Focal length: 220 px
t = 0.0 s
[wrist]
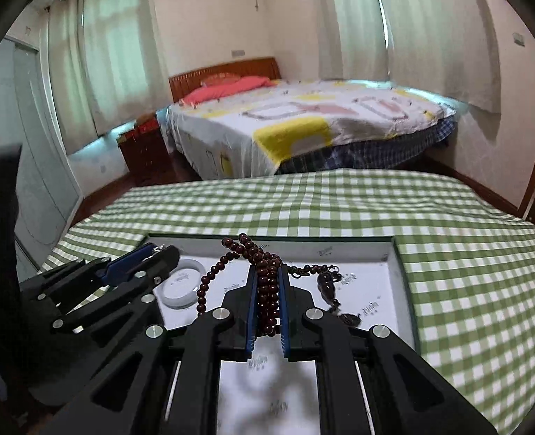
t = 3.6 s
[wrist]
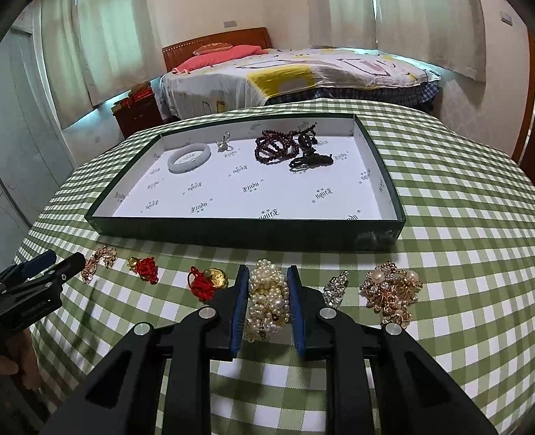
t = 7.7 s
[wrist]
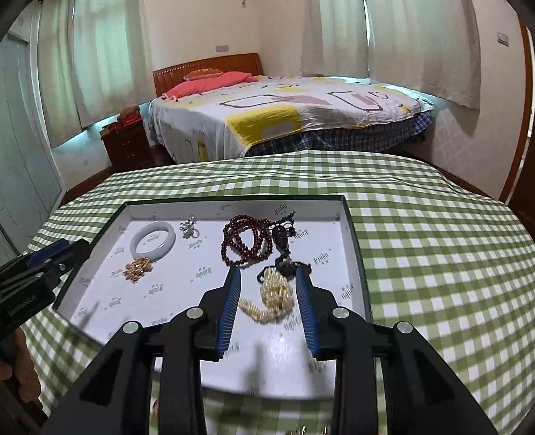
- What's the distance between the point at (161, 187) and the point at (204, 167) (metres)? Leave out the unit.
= 0.11
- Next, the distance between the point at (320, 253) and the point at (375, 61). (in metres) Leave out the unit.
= 1.72
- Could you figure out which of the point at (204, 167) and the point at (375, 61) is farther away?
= point at (375, 61)
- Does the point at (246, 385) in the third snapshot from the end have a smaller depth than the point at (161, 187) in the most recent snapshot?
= yes
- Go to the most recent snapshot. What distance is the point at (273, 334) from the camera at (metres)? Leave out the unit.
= 0.16
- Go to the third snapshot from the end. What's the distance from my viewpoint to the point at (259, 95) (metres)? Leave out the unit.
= 1.28
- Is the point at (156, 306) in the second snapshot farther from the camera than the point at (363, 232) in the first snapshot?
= no
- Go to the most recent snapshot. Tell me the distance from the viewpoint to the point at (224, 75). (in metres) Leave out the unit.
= 1.83
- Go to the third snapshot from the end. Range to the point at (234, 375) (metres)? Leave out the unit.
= 0.15
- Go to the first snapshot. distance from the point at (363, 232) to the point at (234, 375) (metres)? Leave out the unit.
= 0.22
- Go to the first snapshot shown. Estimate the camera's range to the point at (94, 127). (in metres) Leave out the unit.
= 1.54
